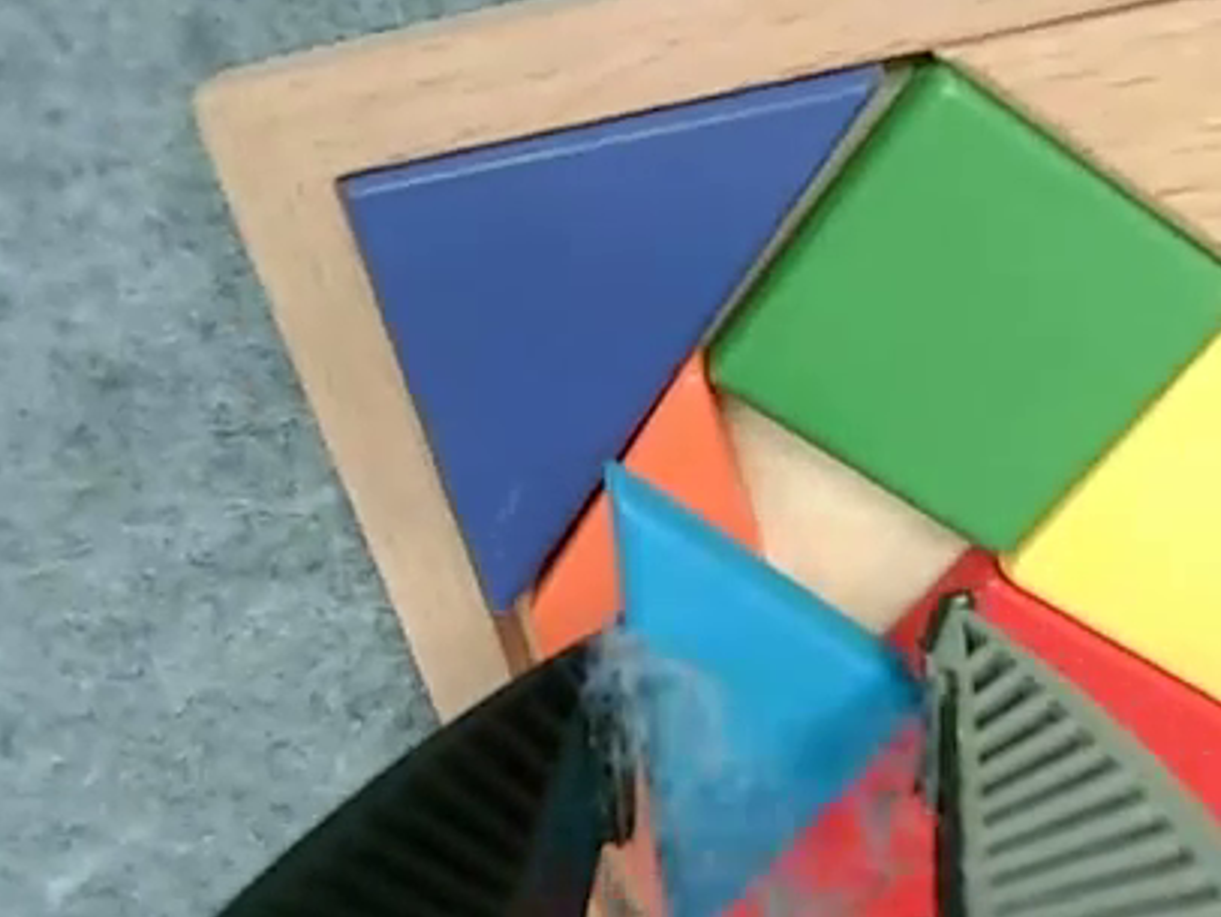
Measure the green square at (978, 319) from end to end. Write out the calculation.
Actual span: about 3.4 cm
Edge pixels: (866, 472), (1090, 170)
Apparent span = sqrt((1090 - 866)^2 + (472 - 170)^2) = 376 px
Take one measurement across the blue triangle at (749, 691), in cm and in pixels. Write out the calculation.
Actual span: about 2.5 cm
Edge pixels: (639, 708), (904, 669)
Apparent span = sqrt((904 - 639)^2 + (708 - 669)^2) = 268 px
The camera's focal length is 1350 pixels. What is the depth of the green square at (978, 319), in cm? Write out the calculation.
Distance from the camera = focal length * actual span / apparent span = 1350 * 3.4 / 376 = 12.2 cm
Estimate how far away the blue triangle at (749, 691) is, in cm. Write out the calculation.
Distance from the camera = focal length * actual span / apparent span = 1350 * 2.5 / 268 = 12.6 cm
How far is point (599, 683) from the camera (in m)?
0.122
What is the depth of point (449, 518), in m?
0.137
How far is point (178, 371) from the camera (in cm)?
14.0
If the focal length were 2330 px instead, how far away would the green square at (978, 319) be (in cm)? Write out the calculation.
Distance from the camera = focal length * actual span / apparent span = 2330 * 3.4 / 376 = 21.1 cm
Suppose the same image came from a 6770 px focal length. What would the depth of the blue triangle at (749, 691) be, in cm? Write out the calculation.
Distance from the camera = focal length * actual span / apparent span = 6770 * 2.5 / 268 = 63.2 cm
